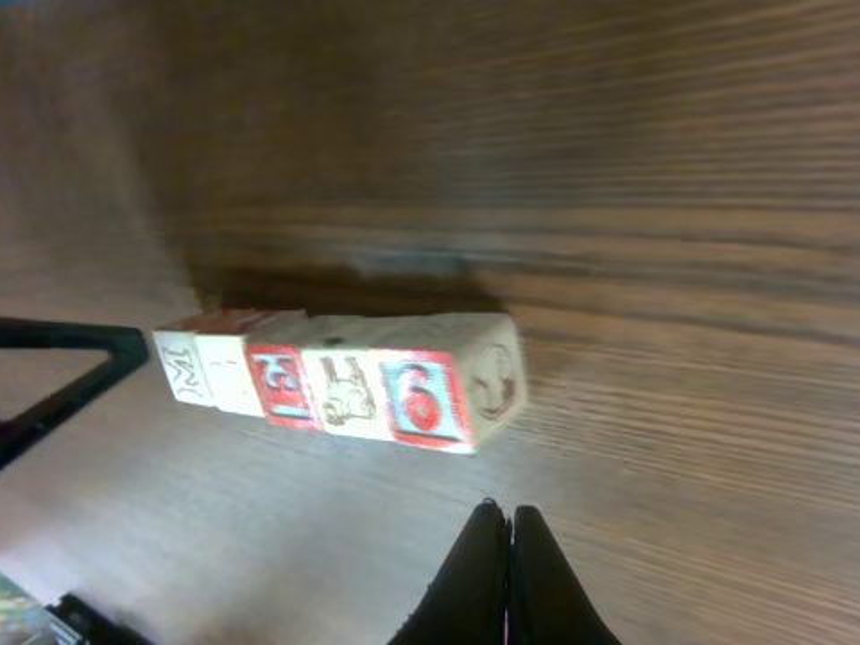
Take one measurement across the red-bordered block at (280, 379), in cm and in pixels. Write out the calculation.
Actual size ≈ 2.9 cm
Opposite edges: (270, 344), (294, 427)
Apparent size = √((294 − 270)² + (427 − 344)²) = 86 px
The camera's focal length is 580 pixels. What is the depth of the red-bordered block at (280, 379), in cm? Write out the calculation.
Distance = focal length × actual size / apparent size = 580 × 2.9 / 86 = 19.6 cm
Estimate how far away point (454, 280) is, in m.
0.175
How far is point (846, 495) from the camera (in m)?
0.133
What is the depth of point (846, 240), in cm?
11.7
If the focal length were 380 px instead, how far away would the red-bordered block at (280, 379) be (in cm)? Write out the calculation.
Distance = focal length × actual size / apparent size = 380 × 2.9 / 86 = 12.8 cm
